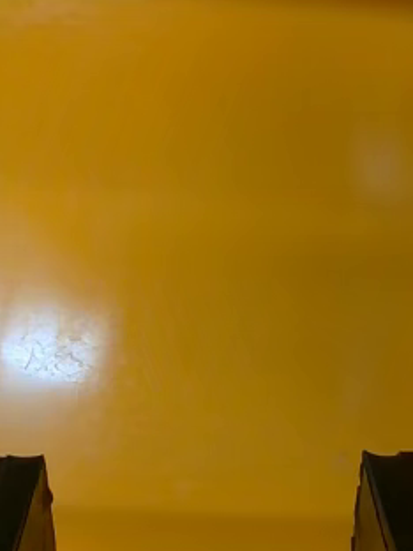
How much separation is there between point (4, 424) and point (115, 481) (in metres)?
0.051

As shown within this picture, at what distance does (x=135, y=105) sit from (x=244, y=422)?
13.6cm

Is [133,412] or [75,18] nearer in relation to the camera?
[75,18]

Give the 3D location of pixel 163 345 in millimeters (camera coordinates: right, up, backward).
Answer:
(-16, -25, -266)

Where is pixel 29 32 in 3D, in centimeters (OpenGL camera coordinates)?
(-5.5, 7.4, -20.4)

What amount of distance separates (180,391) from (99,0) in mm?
149

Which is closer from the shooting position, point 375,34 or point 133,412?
point 375,34

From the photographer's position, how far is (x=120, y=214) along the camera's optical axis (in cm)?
23.7

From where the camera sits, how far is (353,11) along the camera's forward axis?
0.204 m

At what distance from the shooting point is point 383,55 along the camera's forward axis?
0.212 m

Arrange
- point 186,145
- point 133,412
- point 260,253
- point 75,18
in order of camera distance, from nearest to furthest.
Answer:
point 75,18 → point 186,145 → point 260,253 → point 133,412

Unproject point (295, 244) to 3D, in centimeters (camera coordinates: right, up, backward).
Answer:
(3.1, 1.1, -24.6)

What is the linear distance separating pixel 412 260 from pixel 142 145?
10.5cm

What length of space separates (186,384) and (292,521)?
3.39 inches

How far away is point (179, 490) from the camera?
0.996 feet

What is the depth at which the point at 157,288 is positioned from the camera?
9.97 inches

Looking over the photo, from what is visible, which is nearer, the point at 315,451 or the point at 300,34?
the point at 300,34

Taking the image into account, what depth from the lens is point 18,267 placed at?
24.7 centimetres

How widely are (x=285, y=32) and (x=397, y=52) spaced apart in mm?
37

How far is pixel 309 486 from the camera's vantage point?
0.306 metres

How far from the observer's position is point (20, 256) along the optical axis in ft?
0.802

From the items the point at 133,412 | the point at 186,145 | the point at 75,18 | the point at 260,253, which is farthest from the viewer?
the point at 133,412

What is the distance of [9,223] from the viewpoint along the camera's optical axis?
0.238 meters
